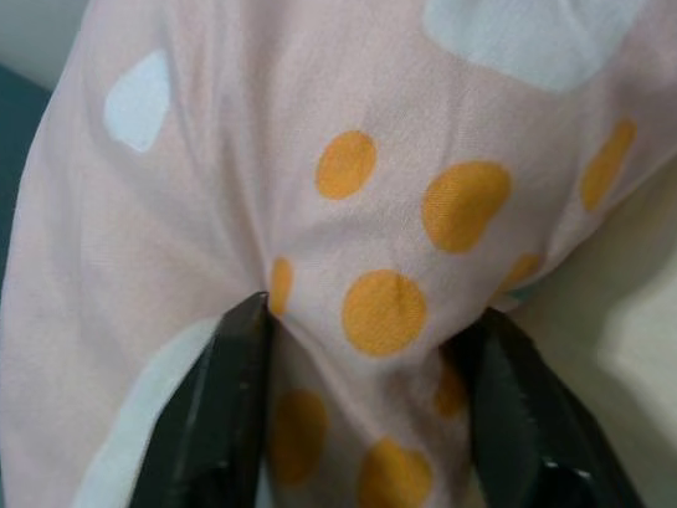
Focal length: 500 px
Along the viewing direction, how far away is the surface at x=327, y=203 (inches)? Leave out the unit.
3.3
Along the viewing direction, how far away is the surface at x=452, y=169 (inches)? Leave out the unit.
2.9
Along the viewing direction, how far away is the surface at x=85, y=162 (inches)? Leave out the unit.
5.1
